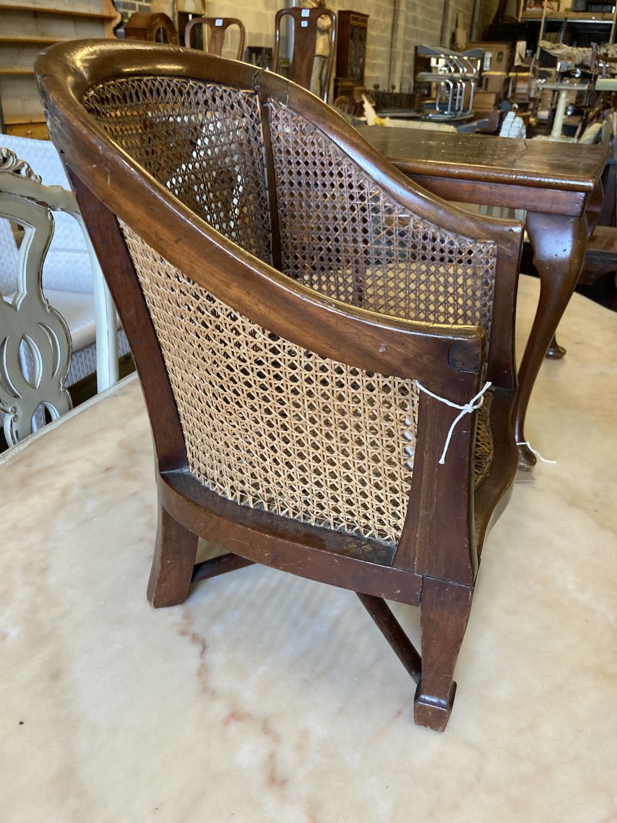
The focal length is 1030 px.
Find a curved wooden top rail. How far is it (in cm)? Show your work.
Pixel: (219, 251)
Edge pixels: (36, 66), (480, 366)
Size in pixels = √((480 − 36)² + (366 − 66)²) = 536 px
Actual size ≈ 42.4 cm
Distance from the camera = focal length × actual size / size in pixels = 1030 × 42.4 / 536 = 81.5 cm
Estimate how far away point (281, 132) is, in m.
1.195
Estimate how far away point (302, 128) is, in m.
1.182
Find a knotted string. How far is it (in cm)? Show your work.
Pixel: (463, 410)
Edge pixels: (439, 462), (488, 381)
Size in pixels = √((488 − 439)² + (462 − 381)²) = 95 px
Actual size ≈ 7.4 cm
Distance from the camera = focal length × actual size / size in pixels = 1030 × 7.4 / 95 = 80.2 cm
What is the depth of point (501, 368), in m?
1.192
